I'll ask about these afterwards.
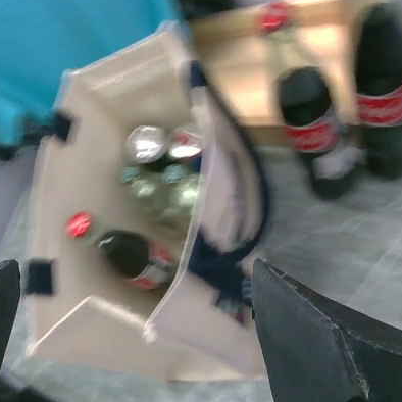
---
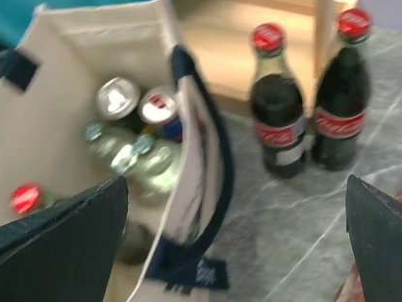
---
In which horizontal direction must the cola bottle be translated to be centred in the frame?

left

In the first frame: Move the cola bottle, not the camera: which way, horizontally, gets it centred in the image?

left

